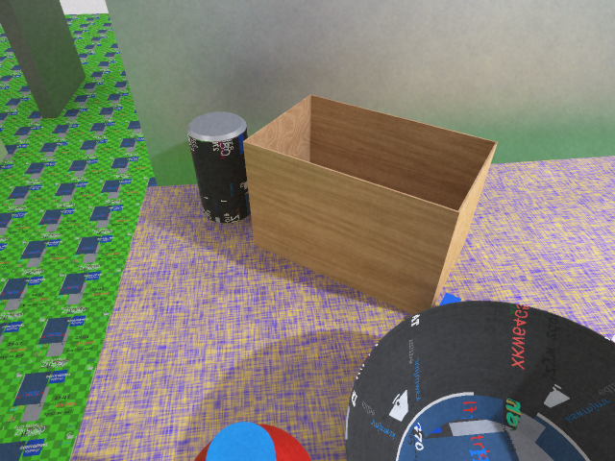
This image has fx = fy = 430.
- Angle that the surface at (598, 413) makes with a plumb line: 32°
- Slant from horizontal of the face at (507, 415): 52°
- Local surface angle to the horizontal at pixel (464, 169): 90°
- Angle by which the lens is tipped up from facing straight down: 49°
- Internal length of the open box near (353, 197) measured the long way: 208 millimetres
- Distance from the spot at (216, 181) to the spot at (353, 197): 180 millimetres
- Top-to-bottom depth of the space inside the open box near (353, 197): 136 millimetres
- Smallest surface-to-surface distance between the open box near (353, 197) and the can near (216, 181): 35 millimetres
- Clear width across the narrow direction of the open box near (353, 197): 125 millimetres
